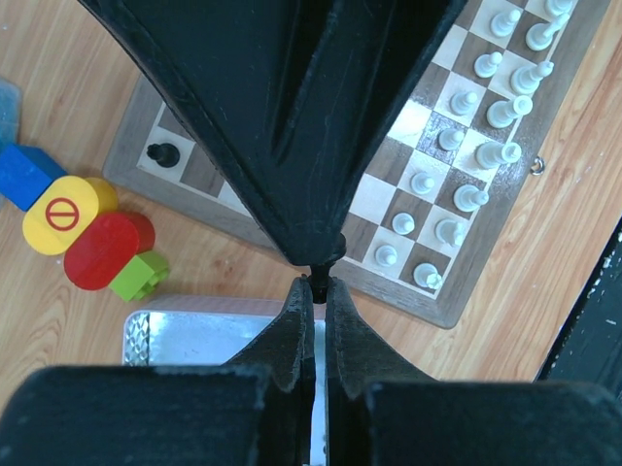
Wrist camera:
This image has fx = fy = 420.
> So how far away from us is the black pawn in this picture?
I'd say 29.1 centimeters.
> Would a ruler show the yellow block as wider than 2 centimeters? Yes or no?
Yes
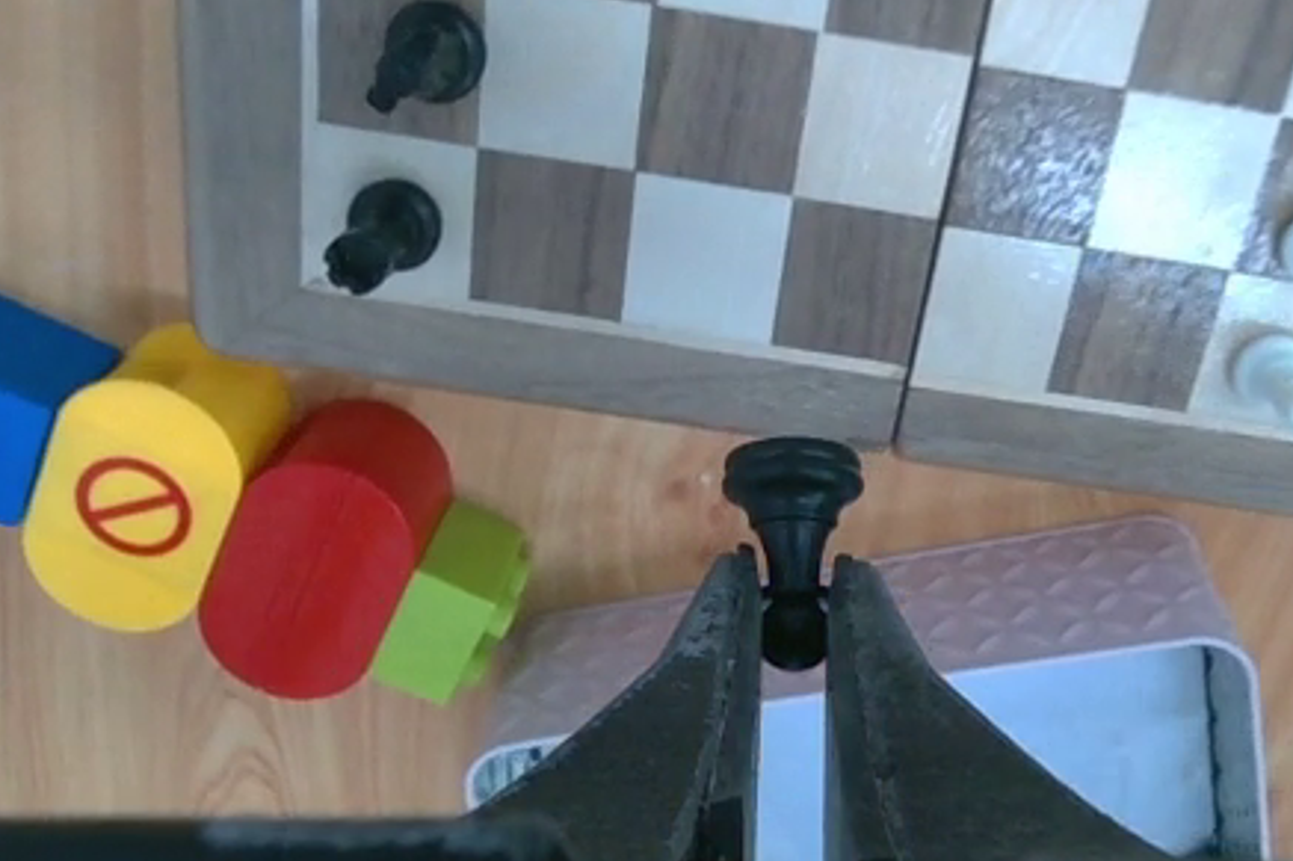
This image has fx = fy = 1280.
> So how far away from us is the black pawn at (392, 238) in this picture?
I'd say 23.3 centimeters.
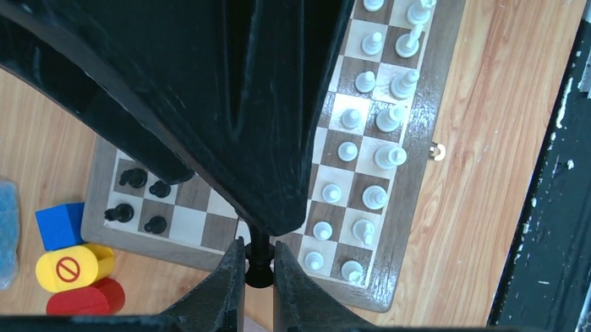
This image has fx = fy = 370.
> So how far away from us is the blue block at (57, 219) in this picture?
I'd say 33.1 centimeters.
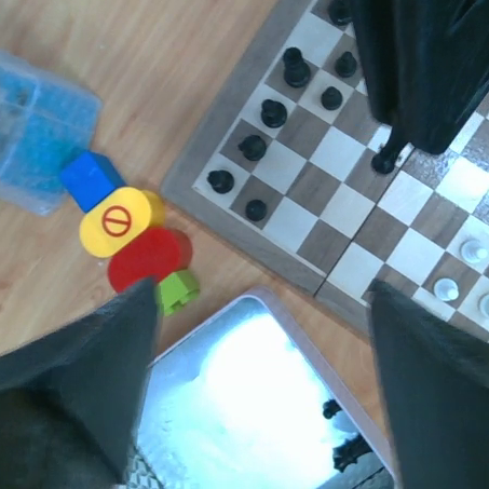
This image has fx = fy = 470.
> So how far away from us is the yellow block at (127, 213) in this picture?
I'd say 35.4 centimeters.
